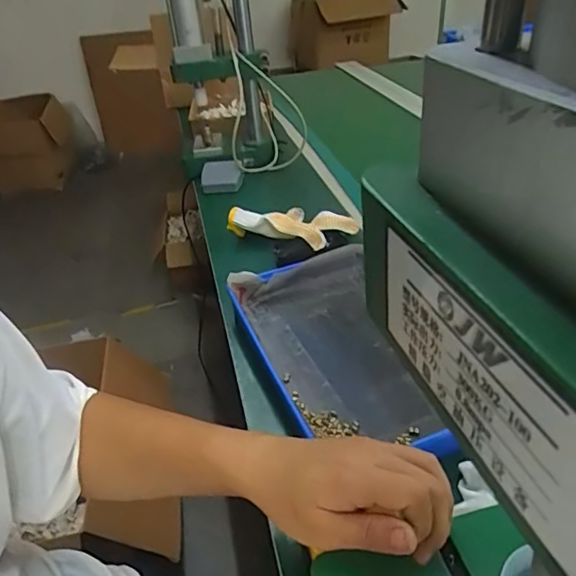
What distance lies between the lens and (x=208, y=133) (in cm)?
108.1

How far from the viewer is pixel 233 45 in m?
0.98

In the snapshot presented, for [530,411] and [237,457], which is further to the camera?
[237,457]

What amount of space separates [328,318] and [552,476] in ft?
1.82

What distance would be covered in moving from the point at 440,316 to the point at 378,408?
1.380 feet

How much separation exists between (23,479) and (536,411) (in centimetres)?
38.8

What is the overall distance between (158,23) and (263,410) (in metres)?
1.23

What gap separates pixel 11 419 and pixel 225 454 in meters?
0.14

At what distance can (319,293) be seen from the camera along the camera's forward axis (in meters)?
0.68

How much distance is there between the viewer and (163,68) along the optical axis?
1424mm

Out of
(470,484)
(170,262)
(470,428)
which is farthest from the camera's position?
(170,262)

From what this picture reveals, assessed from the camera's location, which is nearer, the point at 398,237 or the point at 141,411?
the point at 398,237

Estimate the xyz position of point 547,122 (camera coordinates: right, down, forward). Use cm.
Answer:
(4.5, -2.9, 8.8)

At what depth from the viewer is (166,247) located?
199.3 cm

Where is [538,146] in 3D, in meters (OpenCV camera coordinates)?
(0.045, -0.026, 0.093)

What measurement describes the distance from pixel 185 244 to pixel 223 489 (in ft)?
5.29

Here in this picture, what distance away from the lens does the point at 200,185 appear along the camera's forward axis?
1003 mm

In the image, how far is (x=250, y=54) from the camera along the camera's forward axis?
37.71 inches

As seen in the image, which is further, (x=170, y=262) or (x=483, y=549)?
(x=170, y=262)

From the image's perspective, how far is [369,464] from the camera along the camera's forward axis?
321 mm

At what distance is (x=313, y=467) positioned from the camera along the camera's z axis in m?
0.32

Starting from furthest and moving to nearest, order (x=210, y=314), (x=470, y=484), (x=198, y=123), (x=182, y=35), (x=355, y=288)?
1. (x=210, y=314)
2. (x=198, y=123)
3. (x=182, y=35)
4. (x=355, y=288)
5. (x=470, y=484)

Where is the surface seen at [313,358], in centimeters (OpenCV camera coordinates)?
(2.9, 8.1, 58.7)
